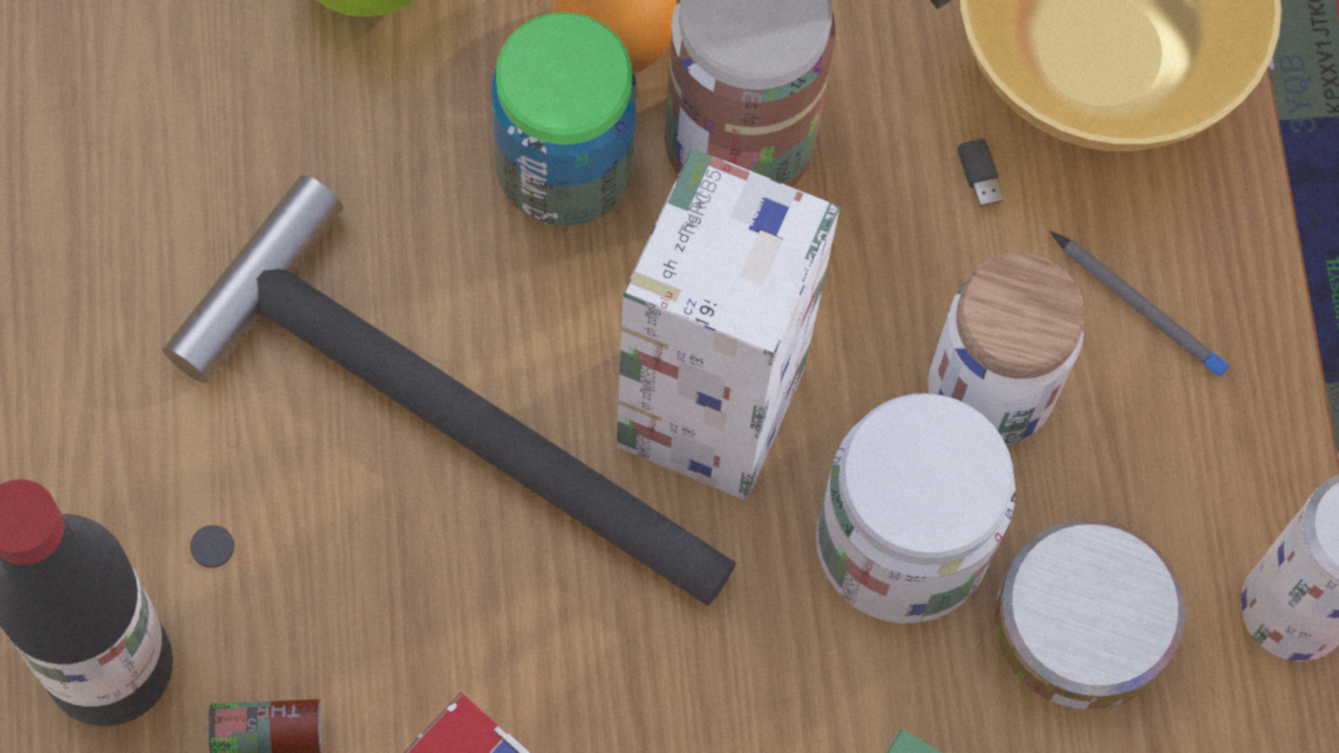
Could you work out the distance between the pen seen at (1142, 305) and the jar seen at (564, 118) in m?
Roughly 0.3 m in a straight line.

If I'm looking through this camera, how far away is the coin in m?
Approximately 1.4 m.

